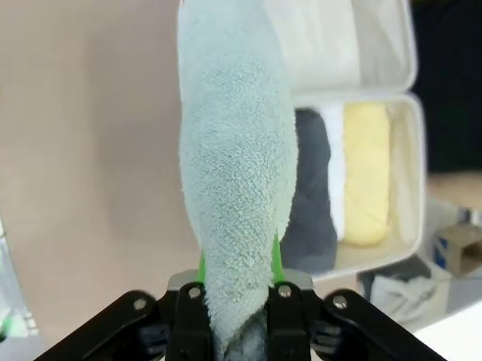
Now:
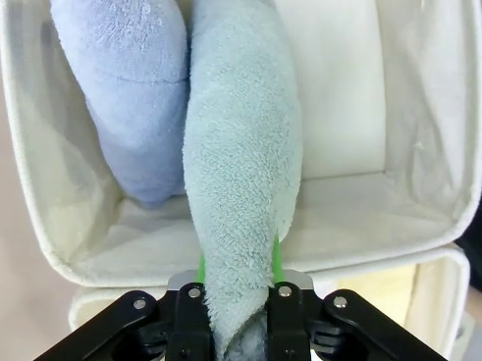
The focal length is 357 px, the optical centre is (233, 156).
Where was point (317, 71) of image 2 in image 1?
[319, 25]
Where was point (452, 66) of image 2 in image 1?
[391, 10]
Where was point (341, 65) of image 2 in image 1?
[331, 23]
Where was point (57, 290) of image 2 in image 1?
[138, 182]
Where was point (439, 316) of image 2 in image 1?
[410, 152]
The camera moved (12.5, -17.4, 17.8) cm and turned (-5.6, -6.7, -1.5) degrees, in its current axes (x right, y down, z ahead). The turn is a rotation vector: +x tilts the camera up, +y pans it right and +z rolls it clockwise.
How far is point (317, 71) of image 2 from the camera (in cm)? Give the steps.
In image 1: (319, 25)
Lens distortion: too large to triangulate
Estimated depth ≈ 30.3 cm
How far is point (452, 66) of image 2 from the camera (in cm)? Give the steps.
In image 1: (391, 10)
Lens distortion: too large to triangulate
Estimated depth ≈ 20.1 cm
